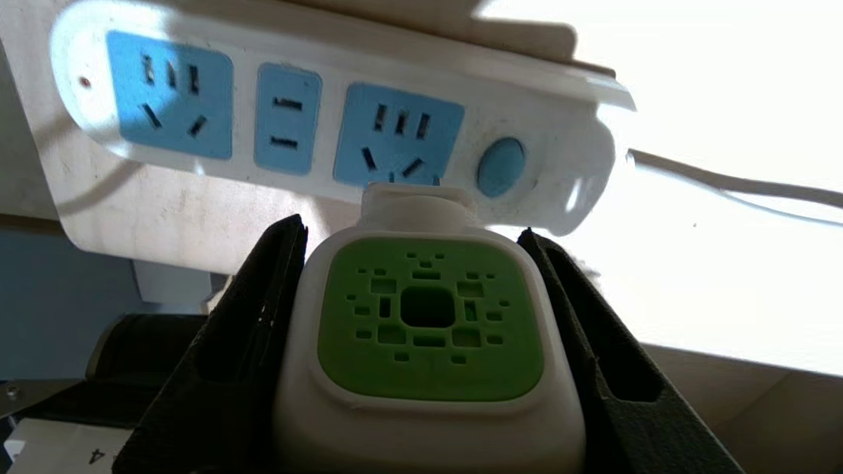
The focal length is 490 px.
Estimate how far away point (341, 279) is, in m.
0.09
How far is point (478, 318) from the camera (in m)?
0.08
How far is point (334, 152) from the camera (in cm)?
17.3
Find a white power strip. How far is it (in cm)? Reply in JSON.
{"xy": [307, 105], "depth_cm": 16.3}
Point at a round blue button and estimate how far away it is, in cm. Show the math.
Location: (499, 167)
Edges: (482, 192), (519, 142)
Apparent span = sqrt((519 - 482)^2 + (192 - 142)^2) = 62 px
Actual span: about 2.1 cm
Distance = focal length * actual span / apparent span = 490 * 2.1 / 62 = 16.6 cm
